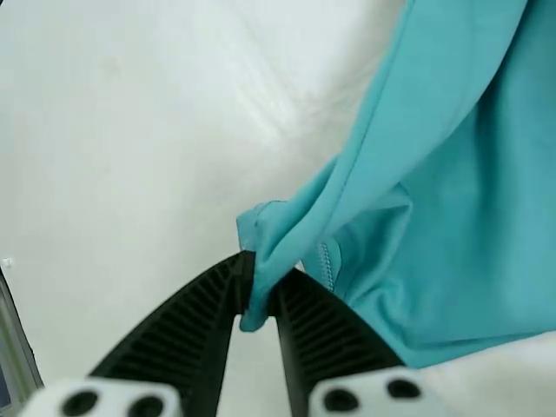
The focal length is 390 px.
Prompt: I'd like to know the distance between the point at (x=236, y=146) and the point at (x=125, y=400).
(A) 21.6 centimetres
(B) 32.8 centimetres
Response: A

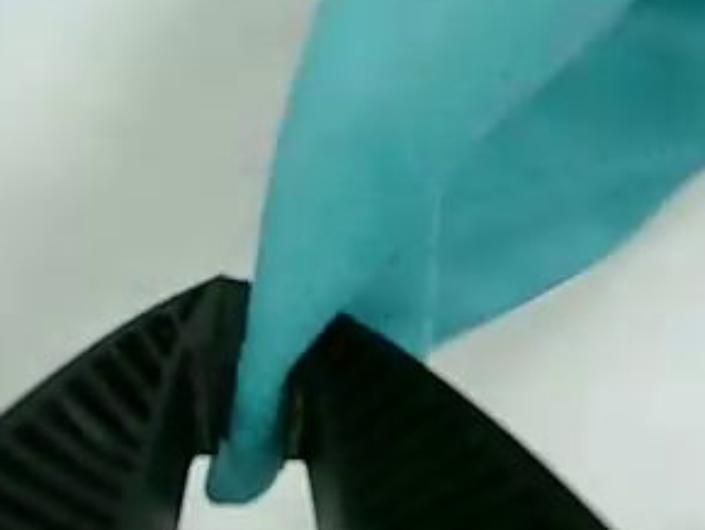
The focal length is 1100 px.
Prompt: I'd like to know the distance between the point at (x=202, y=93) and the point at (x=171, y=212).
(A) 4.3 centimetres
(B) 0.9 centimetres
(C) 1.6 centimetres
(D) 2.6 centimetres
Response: D

